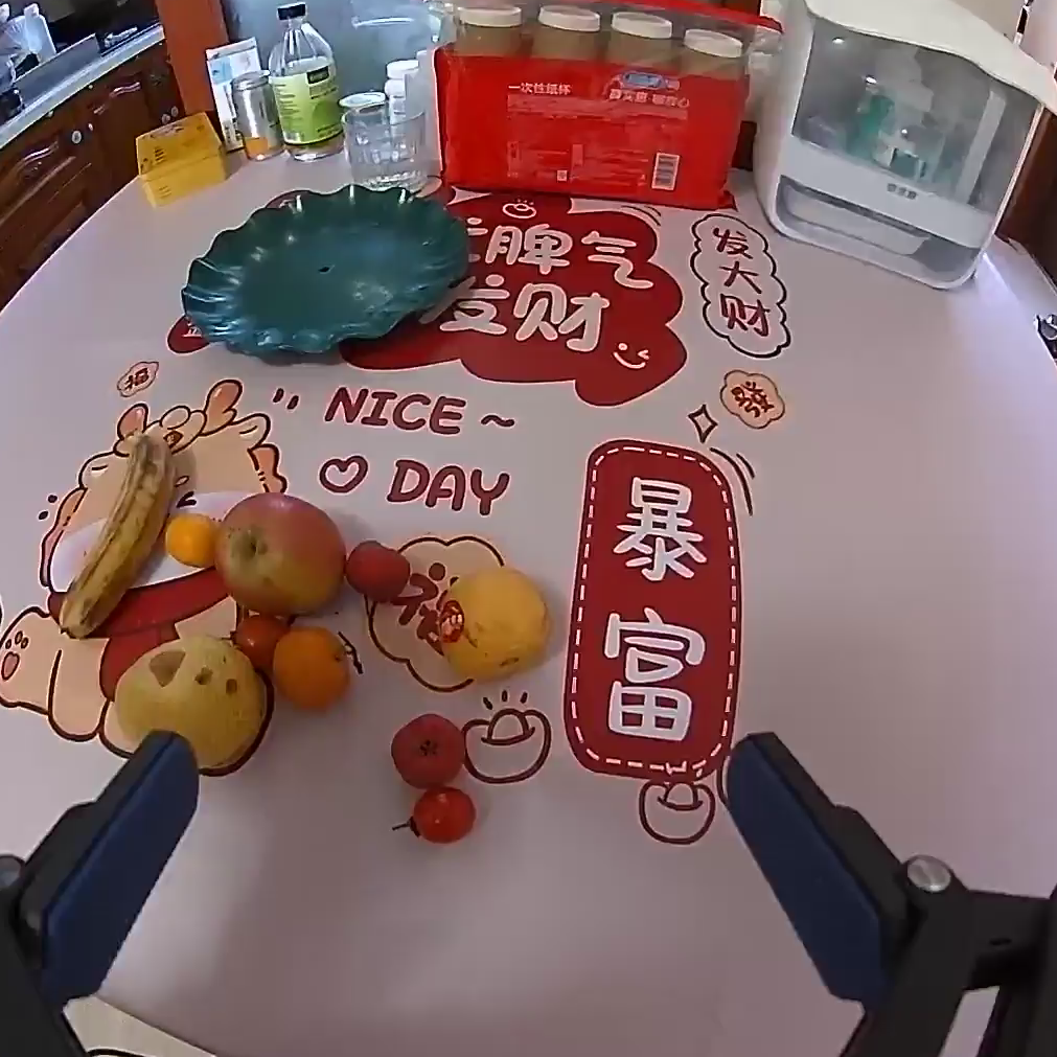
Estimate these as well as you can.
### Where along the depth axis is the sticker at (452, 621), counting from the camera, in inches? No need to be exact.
12 in

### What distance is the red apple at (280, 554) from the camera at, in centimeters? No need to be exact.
30 cm

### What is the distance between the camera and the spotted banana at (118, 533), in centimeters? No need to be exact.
34 cm

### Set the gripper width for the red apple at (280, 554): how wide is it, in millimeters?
69 mm

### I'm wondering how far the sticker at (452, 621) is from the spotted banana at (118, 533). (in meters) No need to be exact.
0.21 m

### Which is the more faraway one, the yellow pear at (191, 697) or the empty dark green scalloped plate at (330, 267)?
the empty dark green scalloped plate

